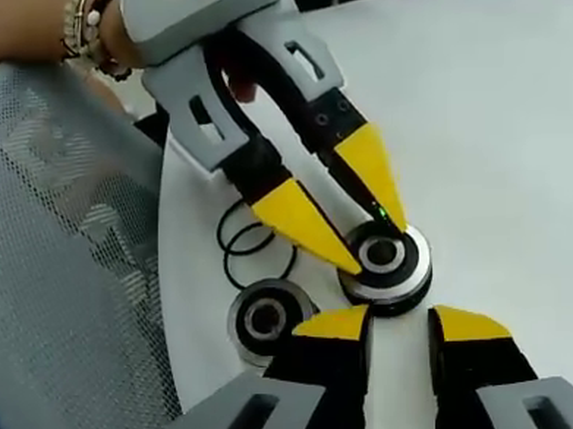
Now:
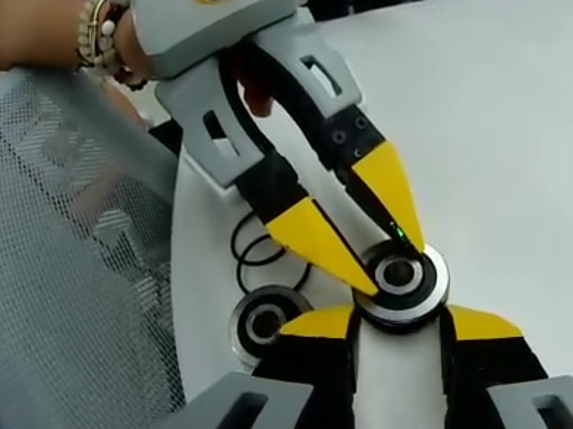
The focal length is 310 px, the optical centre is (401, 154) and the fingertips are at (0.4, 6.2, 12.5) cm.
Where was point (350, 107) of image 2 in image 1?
[333, 91]
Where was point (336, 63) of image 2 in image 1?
[318, 49]
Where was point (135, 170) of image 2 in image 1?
[121, 164]
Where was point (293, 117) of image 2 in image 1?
[277, 102]
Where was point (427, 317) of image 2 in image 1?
[410, 296]
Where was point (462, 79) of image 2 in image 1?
[446, 67]
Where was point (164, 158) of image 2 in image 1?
[150, 151]
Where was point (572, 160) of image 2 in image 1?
[556, 149]
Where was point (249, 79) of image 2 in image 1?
[234, 66]
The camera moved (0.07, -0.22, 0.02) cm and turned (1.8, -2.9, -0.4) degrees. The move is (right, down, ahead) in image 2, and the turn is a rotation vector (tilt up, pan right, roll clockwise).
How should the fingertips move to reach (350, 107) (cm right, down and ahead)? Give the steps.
In image 1: (333, 91)
Lens distortion: small
Corrected for the turn = (333, 91) rotated by (-1.8, 2.9, 0.4) degrees = (350, 101)
Shift in y = 101 - 107 = -6 px, too small to triangulate
Estimated depth ~ 13.2 cm
Right of the camera = (x - centre x) * depth / focal length = (350 - 401) * 13.2 / 310 = -2.2 cm
Down from the camera = (y - centre y) * depth / focal length = (107 - 154) * 13.2 / 310 = -2.0 cm
Offset = (right, down, depth) - fingertips = (-2.2, -2.0, 13.2) - (0.4, 6.2, 12.5) = (-2.6, -8.2, 0.7) cm
Is that point where the fingertips would close? no
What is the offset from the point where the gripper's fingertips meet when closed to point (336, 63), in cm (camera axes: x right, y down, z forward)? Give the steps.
In image 1: (318, 49)
Lens distortion: small
Corrected for the turn = (318, 49) rotated by (-1.8, 2.9, 0.4) degrees = (336, 60)
Shift in y = 60 - 63 = -3 px, too small to triangulate
Estimated depth ~ 13.5 cm
Right of the camera ~ -3.0 cm
Down from the camera ~ -4.1 cm
Offset = (right, down, depth) - fingertips = (-3.0, -4.1, 13.5) - (0.4, 6.2, 12.5) = (-3.4, -10.3, 1.0) cm
Is that point where the fingertips would close? no
